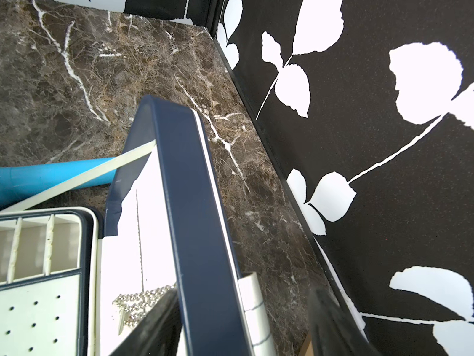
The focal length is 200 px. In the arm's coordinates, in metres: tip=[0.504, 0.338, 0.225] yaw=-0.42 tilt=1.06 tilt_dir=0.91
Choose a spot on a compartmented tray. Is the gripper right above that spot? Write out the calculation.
Compartmented tray: at (27, 252)
Where the gripper would land: (244, 296)
Offset right in the image ≈ -0.149 m
Offset up in the image ≈ 0.034 m
Image right, in the arm's axes = (cos(yaw), sin(yaw)) = (cos(-0.42), sin(-0.42)) = (0.913, -0.408)
Image up, in the arm's axes = (-sin(yaw), cos(yaw)) = (0.408, 0.913)
Move = offset right × image right + offset up × image up = -0.149 × (0.913, -0.408) + 0.034 × (0.408, 0.913) = (-0.122, 0.092) m
Goal = tip + move = (0.504, 0.338) + (-0.122, 0.092) = (0.382, 0.430) m
Distance to move = √((-0.122)² + 0.092²) = 0.153 m
Lined up (within 0.02 m)? 0.153 ≥ 0.02, so no
